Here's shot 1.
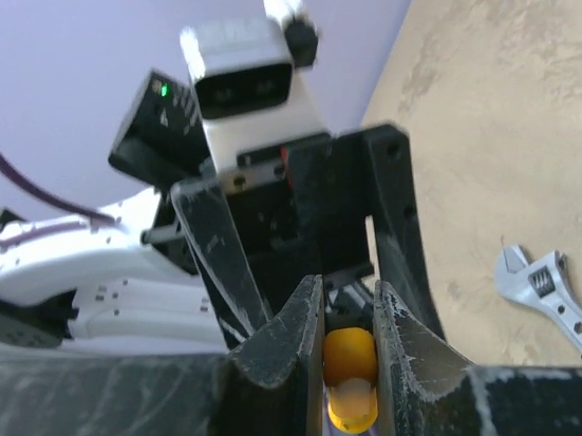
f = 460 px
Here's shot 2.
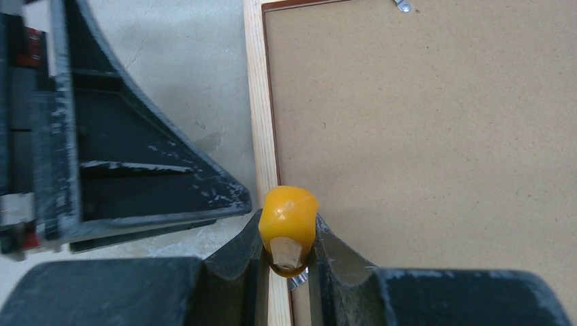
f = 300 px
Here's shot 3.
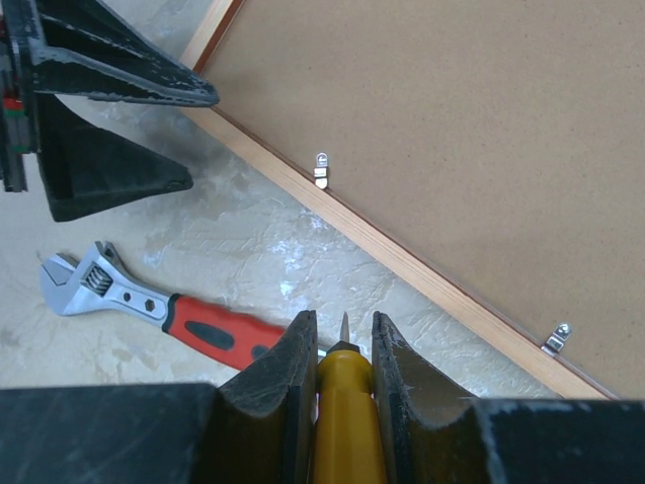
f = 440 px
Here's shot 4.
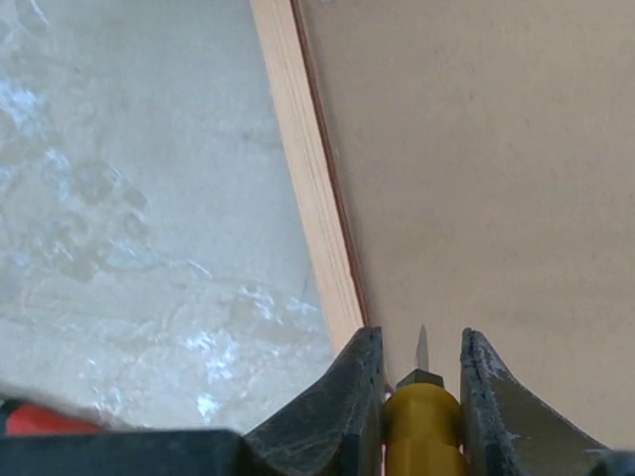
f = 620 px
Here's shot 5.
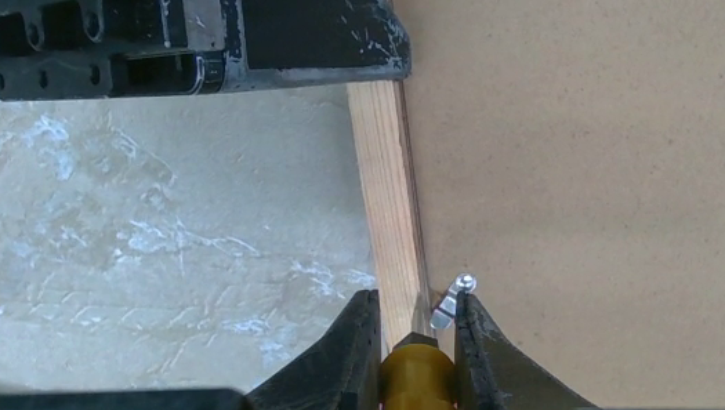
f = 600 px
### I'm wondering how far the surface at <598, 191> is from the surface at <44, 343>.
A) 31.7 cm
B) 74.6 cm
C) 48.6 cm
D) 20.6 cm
D)

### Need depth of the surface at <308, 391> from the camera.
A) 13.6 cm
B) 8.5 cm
B)

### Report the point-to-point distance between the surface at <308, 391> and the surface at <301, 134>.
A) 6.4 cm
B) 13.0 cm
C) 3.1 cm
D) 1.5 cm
B)

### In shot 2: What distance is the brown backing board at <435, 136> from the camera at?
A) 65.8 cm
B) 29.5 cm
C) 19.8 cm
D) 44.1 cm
C)

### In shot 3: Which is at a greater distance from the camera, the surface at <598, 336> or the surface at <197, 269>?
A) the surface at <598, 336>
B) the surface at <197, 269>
B)

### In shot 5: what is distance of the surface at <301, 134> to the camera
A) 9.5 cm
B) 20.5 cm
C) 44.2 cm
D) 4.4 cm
B)

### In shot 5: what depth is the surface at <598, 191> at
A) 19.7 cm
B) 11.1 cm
A)

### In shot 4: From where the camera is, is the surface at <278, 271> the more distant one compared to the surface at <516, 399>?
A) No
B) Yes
B)

